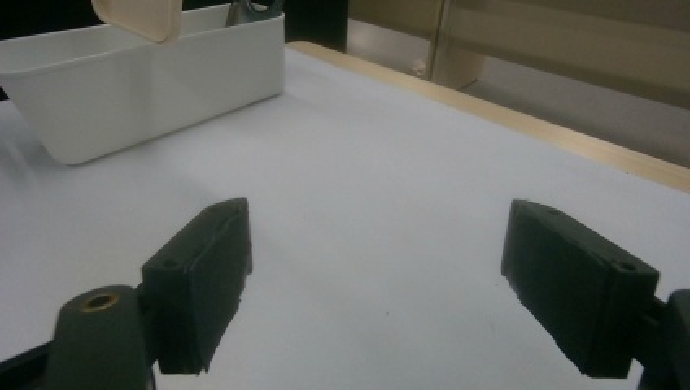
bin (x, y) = (122, 77)
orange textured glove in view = NO
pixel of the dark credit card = Can't see any dark credit card
